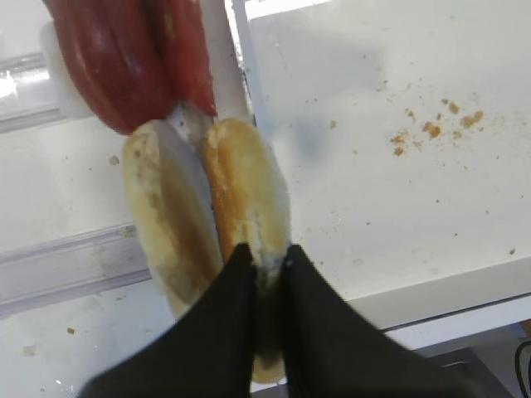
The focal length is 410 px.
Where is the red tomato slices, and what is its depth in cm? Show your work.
Location: (124, 59)
Edge pixels: (68, 70), (206, 47)
Span in the image = sqrt((206 - 68)**2 + (70 - 47)**2) = 140 px
Real span ~ 5.5 cm
Distance from the camera = focal length * real span / span in the image = 410 * 5.5 / 140 = 16.1 cm
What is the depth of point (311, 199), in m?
0.243
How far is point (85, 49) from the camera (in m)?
0.159
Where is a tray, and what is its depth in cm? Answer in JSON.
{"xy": [432, 287], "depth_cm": 26.0}
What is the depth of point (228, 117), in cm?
22.8
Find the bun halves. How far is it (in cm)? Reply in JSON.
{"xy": [246, 189], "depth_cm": 10.7}
